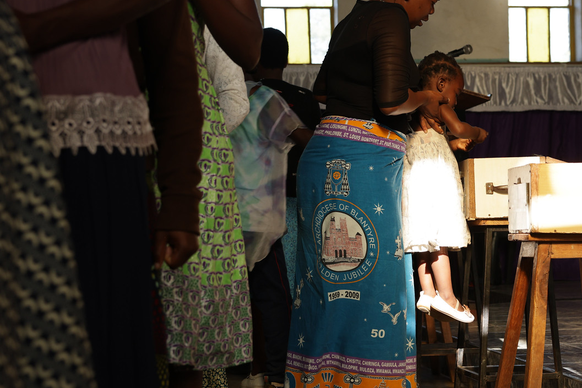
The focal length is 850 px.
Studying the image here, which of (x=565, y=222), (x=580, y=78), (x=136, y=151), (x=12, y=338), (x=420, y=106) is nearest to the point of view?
(x=12, y=338)

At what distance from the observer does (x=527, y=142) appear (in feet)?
28.8

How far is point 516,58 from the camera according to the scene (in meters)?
9.34

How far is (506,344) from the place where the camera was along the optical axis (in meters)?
2.72

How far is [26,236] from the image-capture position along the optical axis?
778 millimetres

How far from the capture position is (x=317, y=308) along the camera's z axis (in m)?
3.03

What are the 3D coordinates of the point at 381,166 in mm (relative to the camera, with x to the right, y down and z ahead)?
(322, -97, 2999)

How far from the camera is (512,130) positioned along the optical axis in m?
8.79

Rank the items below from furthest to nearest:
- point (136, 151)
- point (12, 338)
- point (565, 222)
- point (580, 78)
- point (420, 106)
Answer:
point (580, 78) > point (420, 106) > point (565, 222) > point (136, 151) > point (12, 338)

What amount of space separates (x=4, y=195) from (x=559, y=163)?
228cm

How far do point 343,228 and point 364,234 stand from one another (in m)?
0.08

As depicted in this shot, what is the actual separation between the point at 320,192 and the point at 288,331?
4.22 ft

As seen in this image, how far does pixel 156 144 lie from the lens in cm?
131

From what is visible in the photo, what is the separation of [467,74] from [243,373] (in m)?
4.99

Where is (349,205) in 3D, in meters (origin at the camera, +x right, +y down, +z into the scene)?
(0.21, 0.04, 2.98)

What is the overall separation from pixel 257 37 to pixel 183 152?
662 mm

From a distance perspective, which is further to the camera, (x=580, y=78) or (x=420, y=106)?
(x=580, y=78)

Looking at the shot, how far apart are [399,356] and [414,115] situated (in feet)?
4.19

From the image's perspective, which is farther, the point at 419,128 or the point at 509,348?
the point at 419,128

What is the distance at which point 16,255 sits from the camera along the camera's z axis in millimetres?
771

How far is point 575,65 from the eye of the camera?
8833 millimetres

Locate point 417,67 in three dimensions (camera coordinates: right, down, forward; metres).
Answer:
(0.51, -0.51, 3.39)

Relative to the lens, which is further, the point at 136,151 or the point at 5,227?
the point at 136,151
